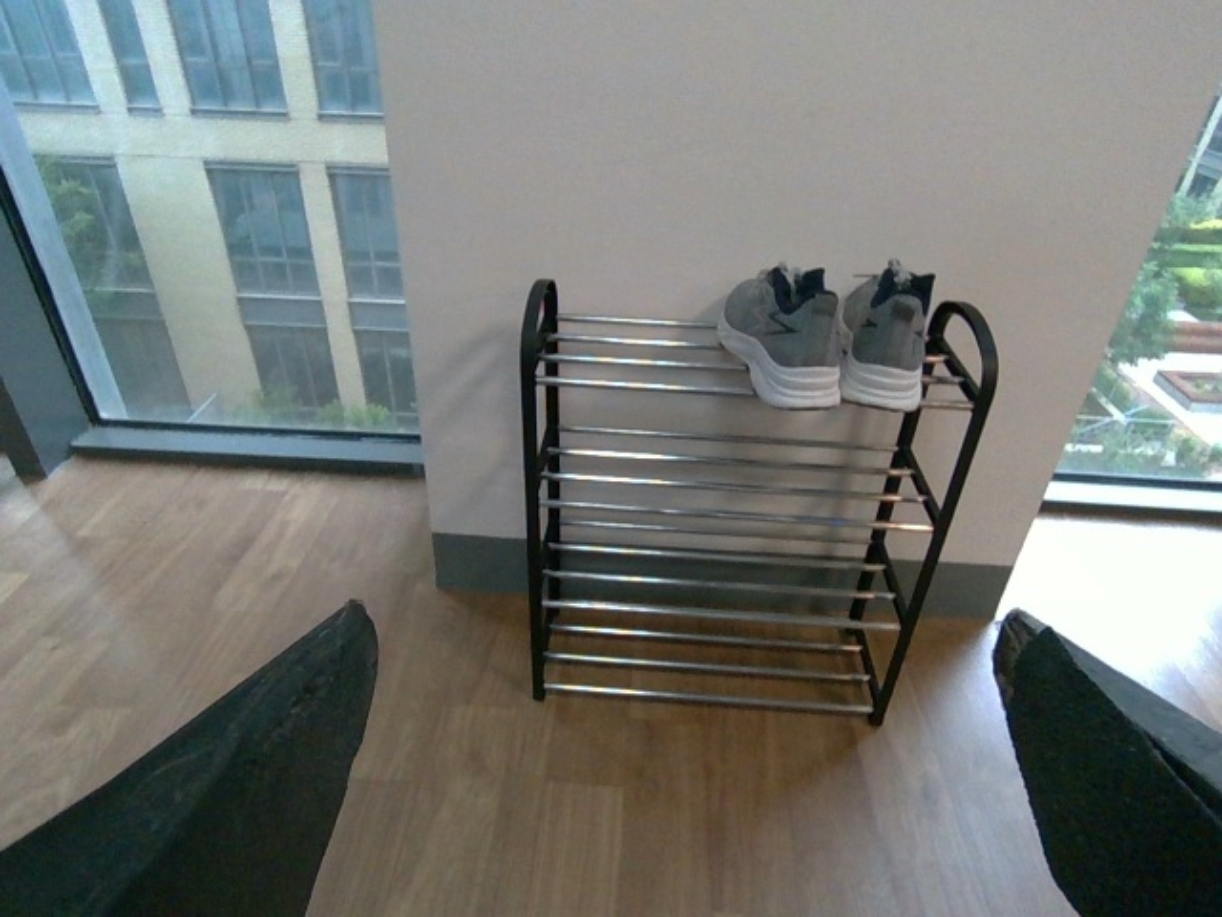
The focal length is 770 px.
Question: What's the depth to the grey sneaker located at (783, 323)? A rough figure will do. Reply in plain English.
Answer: Along the camera's viewing axis, the grey sneaker located at (783, 323) is 29 in out.

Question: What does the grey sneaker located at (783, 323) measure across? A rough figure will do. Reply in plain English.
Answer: The real width of the grey sneaker located at (783, 323) is roughly 5 in.

